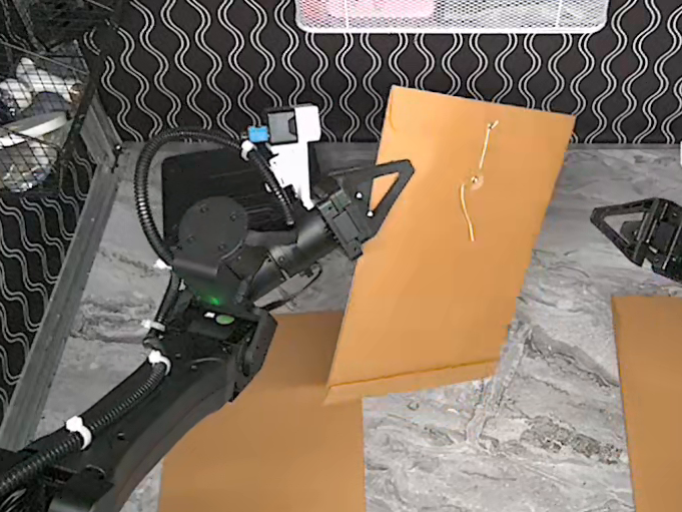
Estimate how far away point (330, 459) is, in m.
0.903
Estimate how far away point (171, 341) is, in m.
0.613
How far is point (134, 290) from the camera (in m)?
1.055
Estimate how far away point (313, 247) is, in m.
0.677
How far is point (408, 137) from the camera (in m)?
0.704
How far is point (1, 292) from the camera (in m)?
0.972
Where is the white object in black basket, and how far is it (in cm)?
(32, 106), 88.2 cm
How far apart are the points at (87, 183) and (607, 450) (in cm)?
91.1
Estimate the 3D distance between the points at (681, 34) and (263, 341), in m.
0.789
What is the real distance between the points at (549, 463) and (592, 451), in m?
0.056
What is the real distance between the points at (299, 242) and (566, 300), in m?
0.494
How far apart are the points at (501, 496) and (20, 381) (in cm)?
66.4
